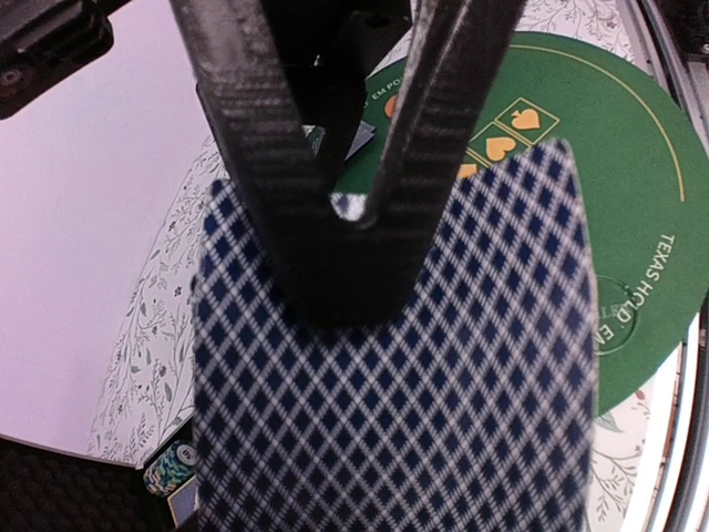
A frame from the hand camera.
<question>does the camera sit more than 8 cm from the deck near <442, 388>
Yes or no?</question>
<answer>no</answer>
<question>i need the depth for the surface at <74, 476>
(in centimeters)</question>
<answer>approx. 27.6 cm</answer>
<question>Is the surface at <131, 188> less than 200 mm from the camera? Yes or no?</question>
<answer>no</answer>
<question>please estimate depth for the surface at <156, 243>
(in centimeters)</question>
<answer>approx. 59.9 cm</answer>
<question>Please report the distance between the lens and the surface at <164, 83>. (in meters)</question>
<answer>approx. 0.580 m</answer>
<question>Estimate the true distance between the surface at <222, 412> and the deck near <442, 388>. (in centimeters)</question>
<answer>approx. 2.8 cm</answer>
